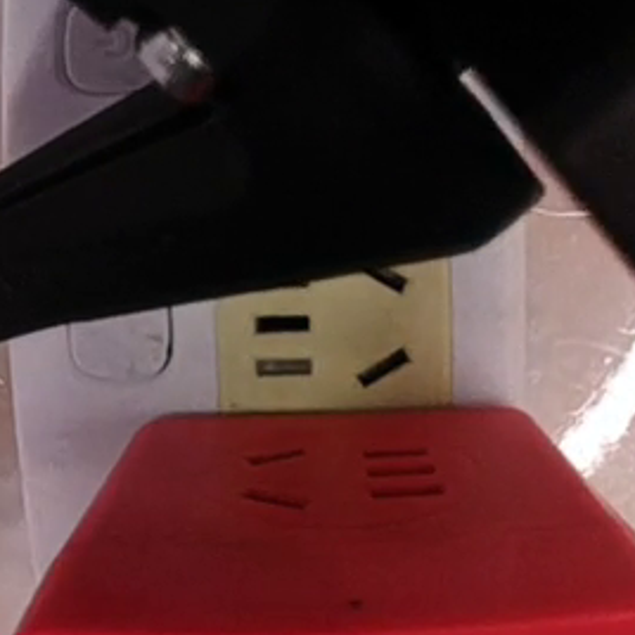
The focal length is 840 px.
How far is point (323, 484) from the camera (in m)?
0.09
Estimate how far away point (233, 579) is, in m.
0.07
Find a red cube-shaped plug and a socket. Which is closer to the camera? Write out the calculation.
Red cube-shaped plug: at (304, 619), depth ≈ 6.1 cm
Socket: at (351, 342), depth ≈ 11.8 cm
Comparison: 6.1 < 11.8
Answer: red cube-shaped plug
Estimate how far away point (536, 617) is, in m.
0.06
